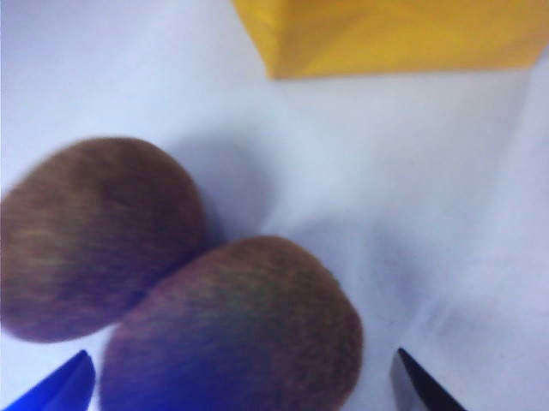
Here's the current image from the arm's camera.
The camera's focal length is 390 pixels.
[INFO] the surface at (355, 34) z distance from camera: 12 cm
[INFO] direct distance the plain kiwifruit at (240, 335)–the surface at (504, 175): 10 cm
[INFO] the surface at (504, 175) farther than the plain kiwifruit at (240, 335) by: 4 cm
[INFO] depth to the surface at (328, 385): 9 cm
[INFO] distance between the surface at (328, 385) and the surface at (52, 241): 8 cm
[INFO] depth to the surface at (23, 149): 18 cm
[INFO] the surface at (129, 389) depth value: 9 cm
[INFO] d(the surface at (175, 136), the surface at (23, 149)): 8 cm
